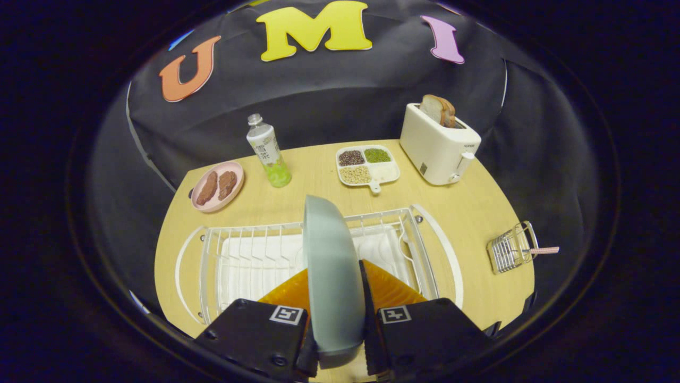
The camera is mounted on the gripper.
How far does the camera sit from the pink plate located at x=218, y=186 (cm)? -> 42.6 centimetres
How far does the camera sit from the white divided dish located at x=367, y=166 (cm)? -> 47.0 centimetres
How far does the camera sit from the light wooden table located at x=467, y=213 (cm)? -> 37.4 centimetres
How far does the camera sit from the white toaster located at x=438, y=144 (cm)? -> 32.8 centimetres
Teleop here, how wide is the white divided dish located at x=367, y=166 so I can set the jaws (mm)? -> 174 millimetres
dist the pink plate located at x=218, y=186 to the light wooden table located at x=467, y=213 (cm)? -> 73.7 centimetres
